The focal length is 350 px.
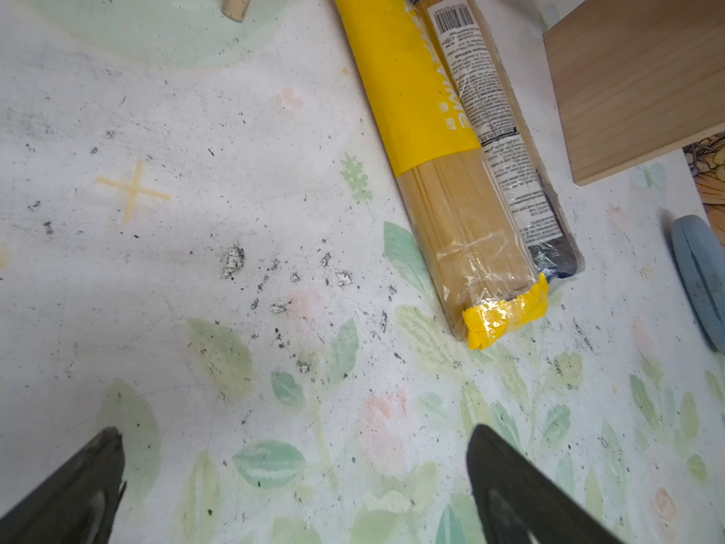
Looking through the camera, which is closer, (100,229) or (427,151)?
(100,229)

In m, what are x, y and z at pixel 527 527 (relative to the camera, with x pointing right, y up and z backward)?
(0.034, -0.051, -0.087)

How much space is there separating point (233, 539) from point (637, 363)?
402 mm

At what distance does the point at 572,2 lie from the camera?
56.9 cm

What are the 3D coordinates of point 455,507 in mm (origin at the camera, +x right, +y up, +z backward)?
(52, -131, -231)

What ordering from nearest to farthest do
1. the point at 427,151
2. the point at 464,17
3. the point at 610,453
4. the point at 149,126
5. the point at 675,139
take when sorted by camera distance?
1. the point at 149,126
2. the point at 427,151
3. the point at 464,17
4. the point at 610,453
5. the point at 675,139

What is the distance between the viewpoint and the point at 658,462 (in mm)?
376

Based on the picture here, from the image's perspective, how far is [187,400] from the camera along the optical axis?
152mm

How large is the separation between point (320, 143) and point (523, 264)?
0.161m

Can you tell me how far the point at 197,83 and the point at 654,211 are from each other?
57.9 cm

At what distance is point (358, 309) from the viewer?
220 millimetres

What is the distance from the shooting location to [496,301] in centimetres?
24.7

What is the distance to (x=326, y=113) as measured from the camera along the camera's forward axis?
0.239 meters

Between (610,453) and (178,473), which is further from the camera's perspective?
(610,453)

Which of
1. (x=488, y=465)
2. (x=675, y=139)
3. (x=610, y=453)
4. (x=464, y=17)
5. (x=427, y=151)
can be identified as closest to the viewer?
(x=488, y=465)

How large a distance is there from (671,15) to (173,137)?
1.508ft

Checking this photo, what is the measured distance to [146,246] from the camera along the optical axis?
15.3 cm

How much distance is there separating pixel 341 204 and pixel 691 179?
0.672 metres

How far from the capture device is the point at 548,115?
0.429 m

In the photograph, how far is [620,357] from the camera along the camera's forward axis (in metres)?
0.385

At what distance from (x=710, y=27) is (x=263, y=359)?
1.482 ft

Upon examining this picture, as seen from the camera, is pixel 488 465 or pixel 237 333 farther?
pixel 237 333

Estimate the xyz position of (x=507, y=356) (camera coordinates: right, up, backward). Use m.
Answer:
(0.104, -0.058, -0.290)
